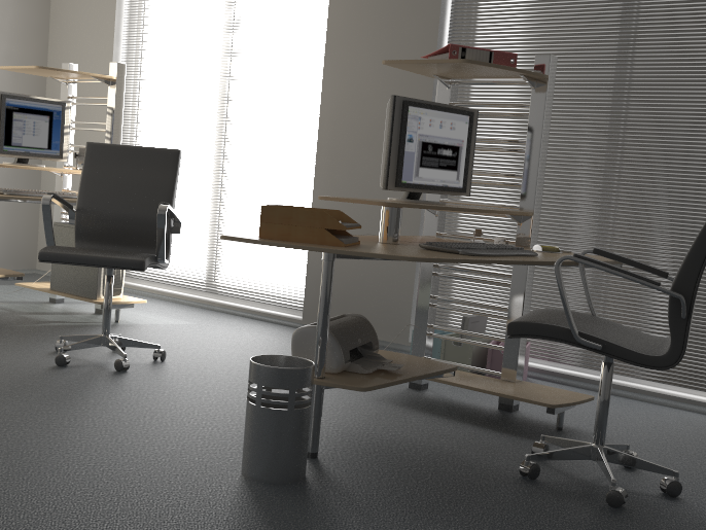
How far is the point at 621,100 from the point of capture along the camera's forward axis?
471 centimetres

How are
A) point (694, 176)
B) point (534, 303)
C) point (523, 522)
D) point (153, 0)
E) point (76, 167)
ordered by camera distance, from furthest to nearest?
point (153, 0), point (76, 167), point (534, 303), point (694, 176), point (523, 522)

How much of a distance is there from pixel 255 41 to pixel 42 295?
228cm

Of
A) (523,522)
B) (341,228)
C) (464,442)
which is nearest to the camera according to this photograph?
(523,522)

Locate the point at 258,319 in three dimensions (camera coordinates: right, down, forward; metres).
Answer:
(-0.62, 0.36, 6.00)

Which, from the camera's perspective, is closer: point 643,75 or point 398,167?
point 398,167

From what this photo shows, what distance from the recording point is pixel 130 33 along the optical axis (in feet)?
22.7

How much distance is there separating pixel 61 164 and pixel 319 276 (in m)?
1.84

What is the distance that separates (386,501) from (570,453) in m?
0.76

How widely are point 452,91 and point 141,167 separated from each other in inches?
62.2

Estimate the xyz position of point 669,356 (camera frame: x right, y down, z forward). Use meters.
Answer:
(0.98, 0.28, 2.87)

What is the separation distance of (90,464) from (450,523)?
1.13 metres

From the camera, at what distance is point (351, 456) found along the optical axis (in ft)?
10.5

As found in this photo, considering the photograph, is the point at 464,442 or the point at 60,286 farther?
the point at 60,286

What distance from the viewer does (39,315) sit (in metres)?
5.43

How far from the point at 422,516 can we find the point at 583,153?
271 centimetres

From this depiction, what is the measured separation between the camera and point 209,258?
637 centimetres

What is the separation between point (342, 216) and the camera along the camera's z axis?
10.8 ft

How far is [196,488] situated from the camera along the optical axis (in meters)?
2.72

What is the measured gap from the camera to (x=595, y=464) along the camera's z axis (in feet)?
11.1

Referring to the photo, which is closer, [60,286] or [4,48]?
[60,286]

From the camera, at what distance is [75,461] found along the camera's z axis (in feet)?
9.34

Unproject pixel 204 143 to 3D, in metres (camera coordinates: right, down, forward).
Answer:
(-1.05, -0.85, 6.37)
